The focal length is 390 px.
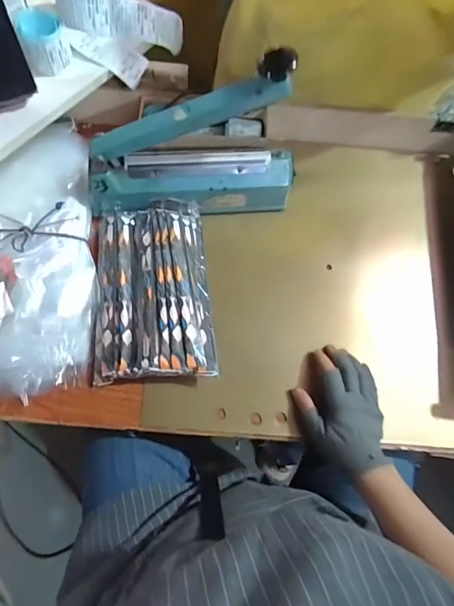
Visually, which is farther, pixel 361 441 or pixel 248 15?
pixel 248 15

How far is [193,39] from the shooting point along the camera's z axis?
1037 mm

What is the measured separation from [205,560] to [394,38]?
2.008 feet

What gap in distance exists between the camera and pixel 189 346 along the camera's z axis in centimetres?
50.4

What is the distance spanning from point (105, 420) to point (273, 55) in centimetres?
48.0

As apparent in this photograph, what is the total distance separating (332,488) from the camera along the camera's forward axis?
1.854 ft

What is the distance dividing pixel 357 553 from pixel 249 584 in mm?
78

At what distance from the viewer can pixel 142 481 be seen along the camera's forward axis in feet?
1.664

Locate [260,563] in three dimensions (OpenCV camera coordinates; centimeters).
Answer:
(2.1, 17.5, 27.4)

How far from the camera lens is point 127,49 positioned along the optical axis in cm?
57.1

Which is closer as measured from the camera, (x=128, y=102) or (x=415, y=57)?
(x=415, y=57)

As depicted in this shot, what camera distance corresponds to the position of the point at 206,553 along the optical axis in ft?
0.940

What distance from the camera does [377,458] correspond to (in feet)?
1.592

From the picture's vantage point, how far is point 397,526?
1.459 feet

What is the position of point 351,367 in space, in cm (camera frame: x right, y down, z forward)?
(16.1, 8.4, 53.7)

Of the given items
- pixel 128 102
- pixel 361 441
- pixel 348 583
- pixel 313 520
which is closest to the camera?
pixel 348 583

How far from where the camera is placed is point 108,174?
0.538 metres

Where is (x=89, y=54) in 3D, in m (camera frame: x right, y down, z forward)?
(-0.204, -0.365, 0.550)

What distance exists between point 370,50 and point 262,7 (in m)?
0.155

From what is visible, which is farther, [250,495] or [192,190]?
[192,190]

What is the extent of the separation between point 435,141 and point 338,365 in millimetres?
457

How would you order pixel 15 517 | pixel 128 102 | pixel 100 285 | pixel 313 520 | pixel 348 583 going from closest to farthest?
pixel 348 583
pixel 313 520
pixel 100 285
pixel 128 102
pixel 15 517

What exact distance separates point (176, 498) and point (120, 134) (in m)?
0.476
